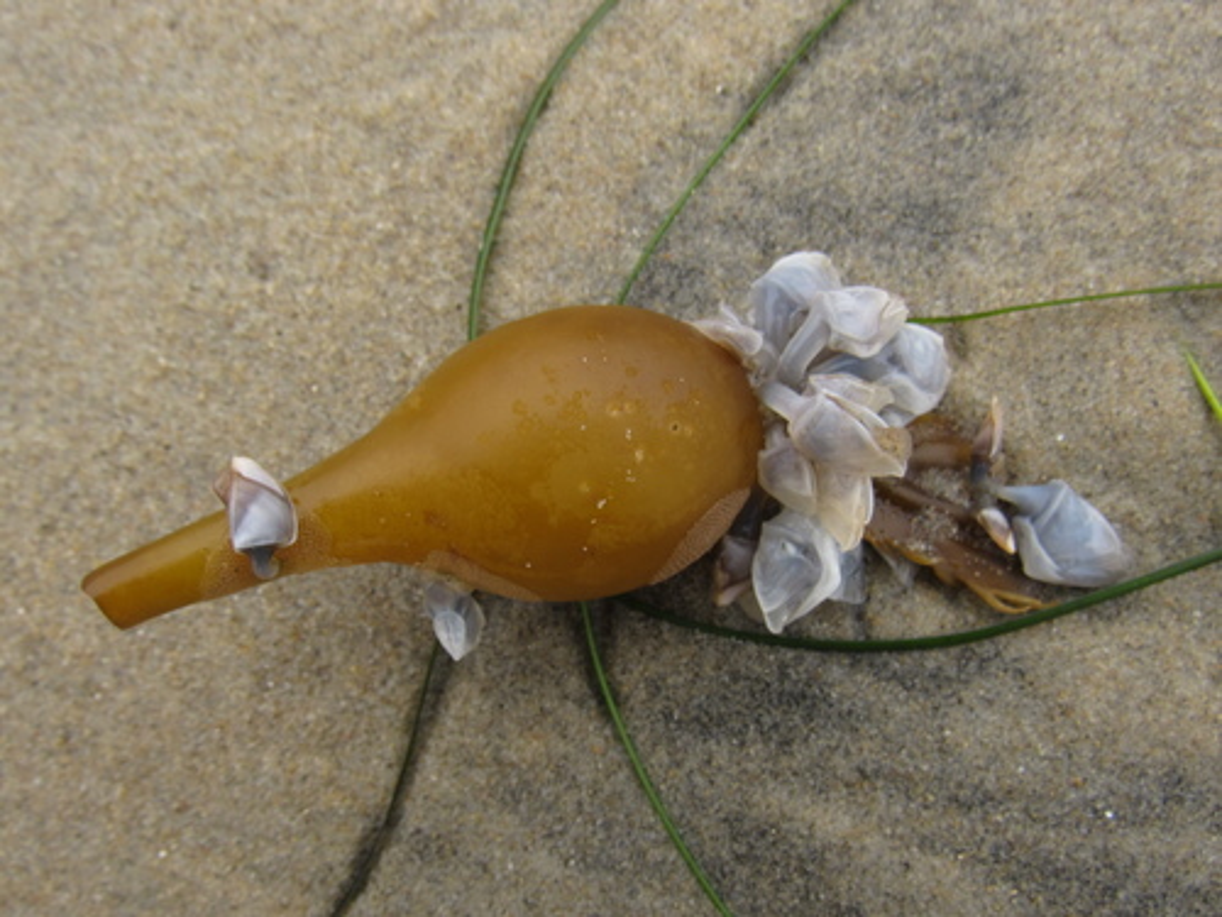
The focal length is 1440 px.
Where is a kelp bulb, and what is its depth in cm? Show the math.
Location: (499, 473)
Edges: (84, 585), (753, 404)
Size in pixels = sqrt((753 - 84)**2 + (585 - 404)**2) = 693 px
Actual size ~ 10.9 cm
Depth = focal length * actual size / size in pixels = 1440 * 10.9 / 693 = 22.6 cm
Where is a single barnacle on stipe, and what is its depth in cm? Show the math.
Location: (257, 514)
Edges: (235, 456), (274, 575)
Size in pixels = sqrt((274 - 235)**2 + (575 - 456)**2) = 125 px
Actual size ~ 1.9 cm
Depth = focal length * actual size / size in pixels = 1440 * 1.9 / 125 = 21.9 cm
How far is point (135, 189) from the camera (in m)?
0.291
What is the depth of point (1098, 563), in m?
0.265
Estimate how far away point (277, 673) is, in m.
0.275
